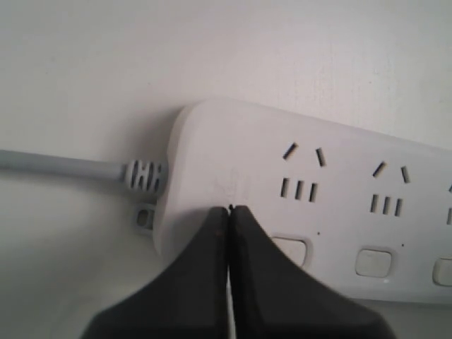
Would moving the gripper 5 cm in its pointing direction leave it still before the power strip? Reply YES or NO. -> NO.
To grab the power strip, do I steer left or right? -> right
